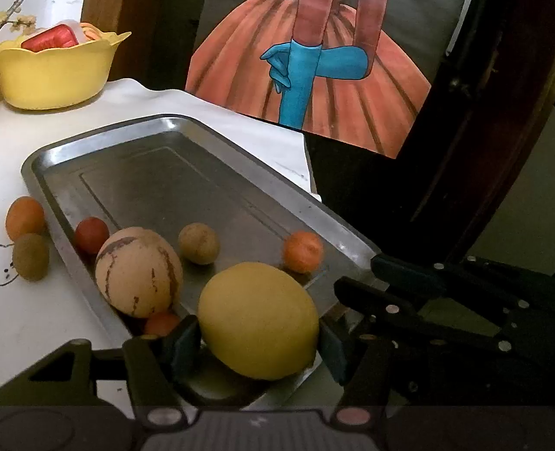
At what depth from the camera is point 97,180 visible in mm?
253

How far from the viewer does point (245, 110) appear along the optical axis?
30.04 inches

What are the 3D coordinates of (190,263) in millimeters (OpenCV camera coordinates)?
(-59, 26, 214)

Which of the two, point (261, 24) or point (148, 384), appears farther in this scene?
point (261, 24)

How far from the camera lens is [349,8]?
61.2 centimetres

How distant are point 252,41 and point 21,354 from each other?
0.734 m

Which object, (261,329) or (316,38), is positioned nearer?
(261,329)

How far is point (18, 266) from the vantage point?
0.474 ft

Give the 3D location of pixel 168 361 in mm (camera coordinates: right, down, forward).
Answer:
(-35, 44, 93)

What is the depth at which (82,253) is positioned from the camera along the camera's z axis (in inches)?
7.20

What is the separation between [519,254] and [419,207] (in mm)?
390

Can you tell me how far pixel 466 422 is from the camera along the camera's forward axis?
0.048m

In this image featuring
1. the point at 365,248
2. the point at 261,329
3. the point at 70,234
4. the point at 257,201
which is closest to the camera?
the point at 261,329

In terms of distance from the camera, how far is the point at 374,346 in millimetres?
97

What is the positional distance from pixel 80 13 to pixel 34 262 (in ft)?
1.682

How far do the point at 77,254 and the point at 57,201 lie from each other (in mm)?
81

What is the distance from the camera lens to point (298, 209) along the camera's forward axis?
11.27 inches

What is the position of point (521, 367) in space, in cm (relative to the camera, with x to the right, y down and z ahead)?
(10.8, 5.9, 10.0)

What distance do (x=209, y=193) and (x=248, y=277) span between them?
6.03 inches

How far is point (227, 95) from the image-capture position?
73.5 cm

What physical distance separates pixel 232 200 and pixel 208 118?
218 mm

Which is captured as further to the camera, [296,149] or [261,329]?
[296,149]

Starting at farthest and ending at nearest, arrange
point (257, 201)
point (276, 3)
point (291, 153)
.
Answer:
1. point (276, 3)
2. point (291, 153)
3. point (257, 201)
